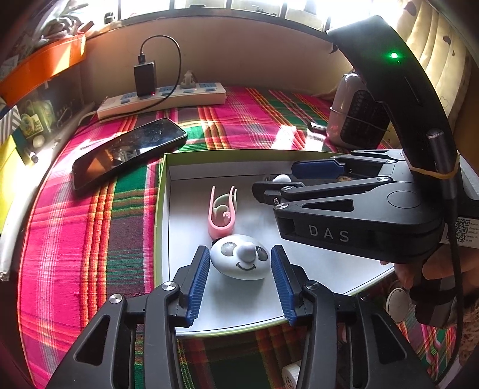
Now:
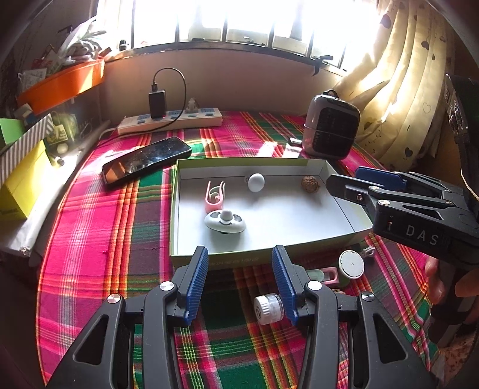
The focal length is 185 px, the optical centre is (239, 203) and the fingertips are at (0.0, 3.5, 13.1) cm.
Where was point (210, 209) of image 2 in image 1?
[216, 234]
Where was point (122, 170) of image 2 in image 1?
[97, 167]
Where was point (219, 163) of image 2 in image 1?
[227, 157]
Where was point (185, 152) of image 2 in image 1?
[179, 139]
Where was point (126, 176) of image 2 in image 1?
[101, 175]
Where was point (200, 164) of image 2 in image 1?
[197, 159]
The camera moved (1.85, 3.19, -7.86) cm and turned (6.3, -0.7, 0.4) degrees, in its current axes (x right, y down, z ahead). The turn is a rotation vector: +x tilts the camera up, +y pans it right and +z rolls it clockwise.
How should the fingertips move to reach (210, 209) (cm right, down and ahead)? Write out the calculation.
Match in image 1: (216, 234)
Lens distortion: small
Without the rotation = (216, 234) rotated by (-6.3, 0.7, -0.4) degrees = (218, 255)
Shift in y = 255 - 209 = 46 px
Pixels from centre = 255 - 203 = 52 px
Depth = (focal length * move down - pixels from centre * move ahead) / shift = (185 * 3.19 - 52 * (-7.86)) / 46 = (590.15 - (-408.72)) / 46 = 998.87 / 46 = 21.7 cm
Right of the camera = (x - centre x) * depth / focal length = (210 - 239) * 21.7 / 185 = -3.4 cm
Down from the camera = (y - centre y) * depth / focal length = (209 - 203) * 21.7 / 185 = 0.7 cm
From the fingertips = (right, down, depth) - fingertips = (-3.4, 0.7, 21.7) - (0.0, 3.5, 13.1) = (-3.4, -2.8, 8.6) cm
Between the fingers? no
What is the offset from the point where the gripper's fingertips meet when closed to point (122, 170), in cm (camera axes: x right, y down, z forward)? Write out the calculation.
Match in image 1: (97, 167)
Lens distortion: too large to triangulate
Estimated depth ~ 25.1 cm
Right of the camera ~ -18.7 cm
Down from the camera ~ -5.3 cm
From the fingertips = (right, down, depth) - fingertips = (-18.7, -5.3, 25.1) - (0.0, 3.5, 13.1) = (-18.7, -8.8, 12.0) cm
Between the fingers? no
